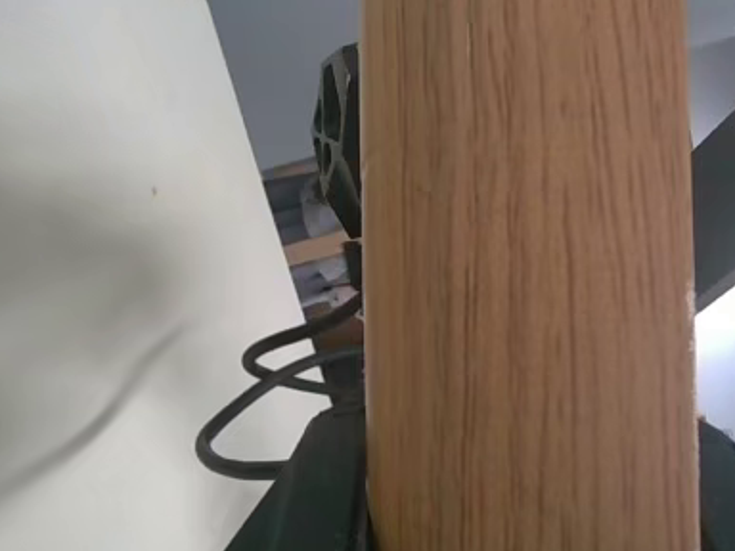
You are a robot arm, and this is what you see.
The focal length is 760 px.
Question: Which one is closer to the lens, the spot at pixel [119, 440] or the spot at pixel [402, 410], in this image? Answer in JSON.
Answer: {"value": "spot at pixel [402, 410]"}

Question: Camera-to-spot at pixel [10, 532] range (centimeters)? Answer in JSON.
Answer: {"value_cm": 21.3}

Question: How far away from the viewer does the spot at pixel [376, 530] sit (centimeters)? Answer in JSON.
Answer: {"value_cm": 6.7}

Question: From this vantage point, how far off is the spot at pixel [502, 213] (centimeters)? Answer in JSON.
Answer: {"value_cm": 6.9}

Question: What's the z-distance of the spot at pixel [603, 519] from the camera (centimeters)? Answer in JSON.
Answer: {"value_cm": 6.2}

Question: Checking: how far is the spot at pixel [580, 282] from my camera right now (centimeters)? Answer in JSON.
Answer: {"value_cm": 6.7}

